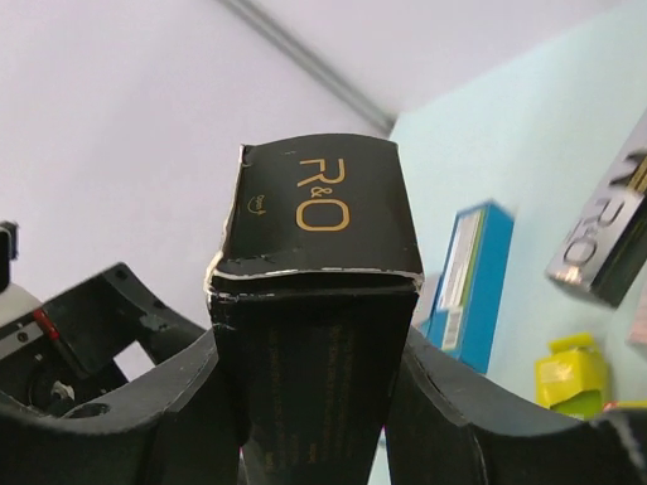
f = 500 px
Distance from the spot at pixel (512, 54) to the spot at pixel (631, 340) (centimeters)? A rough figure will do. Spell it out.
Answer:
fifty-five centimetres
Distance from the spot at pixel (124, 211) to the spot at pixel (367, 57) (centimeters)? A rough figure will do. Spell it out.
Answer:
forty-nine centimetres
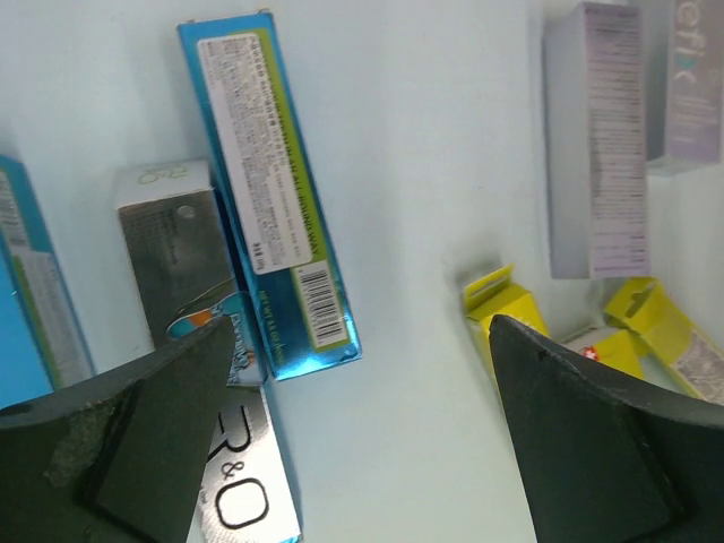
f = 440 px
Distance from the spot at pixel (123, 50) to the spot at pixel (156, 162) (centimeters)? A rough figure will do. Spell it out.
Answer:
six centimetres
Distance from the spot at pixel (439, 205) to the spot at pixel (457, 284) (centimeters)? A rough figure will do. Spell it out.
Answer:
five centimetres
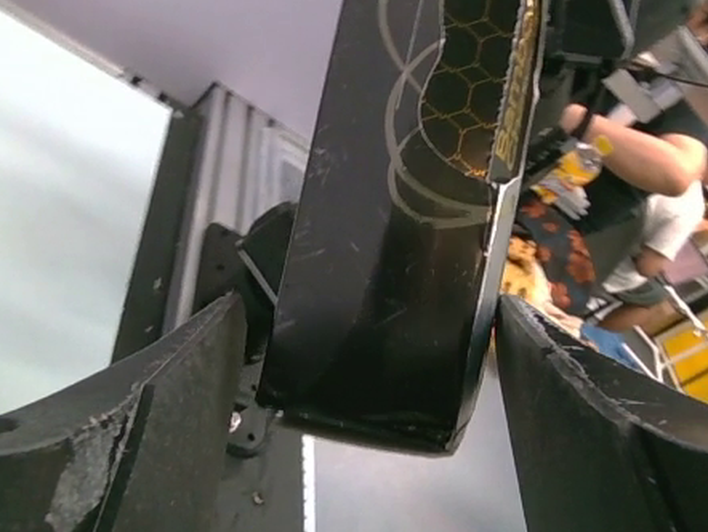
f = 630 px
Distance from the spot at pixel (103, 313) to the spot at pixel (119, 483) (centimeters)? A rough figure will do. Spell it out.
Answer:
thirty-nine centimetres
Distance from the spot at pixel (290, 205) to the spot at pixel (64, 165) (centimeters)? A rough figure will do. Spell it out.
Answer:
twenty centimetres
